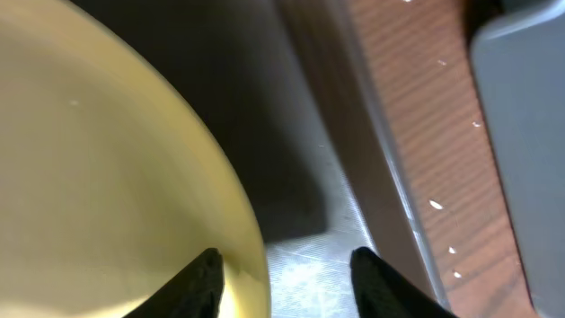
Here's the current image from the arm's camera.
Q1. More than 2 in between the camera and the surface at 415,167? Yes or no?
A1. Yes.

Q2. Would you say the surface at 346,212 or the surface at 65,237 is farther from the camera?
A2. surface at 346,212

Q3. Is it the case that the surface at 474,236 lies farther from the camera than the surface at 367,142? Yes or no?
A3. Yes.

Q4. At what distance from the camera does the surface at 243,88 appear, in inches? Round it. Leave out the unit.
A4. 4

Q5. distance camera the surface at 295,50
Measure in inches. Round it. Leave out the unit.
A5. 4

